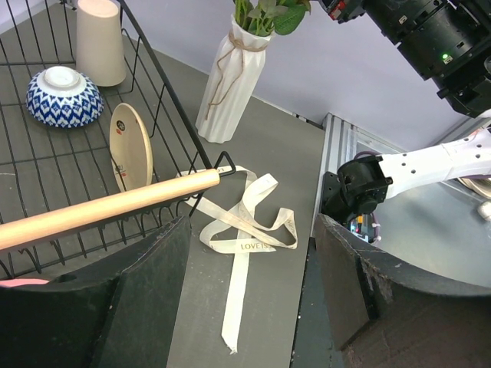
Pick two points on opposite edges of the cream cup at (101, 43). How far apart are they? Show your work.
Actual size: about 7.6 cm
Opposite edges: (76, 43), (123, 43)
Size in the image = 123 - 76 = 47 px
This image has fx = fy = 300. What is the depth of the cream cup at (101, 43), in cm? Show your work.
Distance = focal length * actual size / size in the image = 300 * 7.6 / 47 = 48.5 cm
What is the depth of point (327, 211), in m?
0.594
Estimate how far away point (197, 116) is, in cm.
59.3
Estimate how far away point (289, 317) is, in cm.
47.4
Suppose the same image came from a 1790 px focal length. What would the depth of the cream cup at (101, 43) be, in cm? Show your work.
Distance = focal length * actual size / size in the image = 1790 * 7.6 / 47 = 289.4 cm
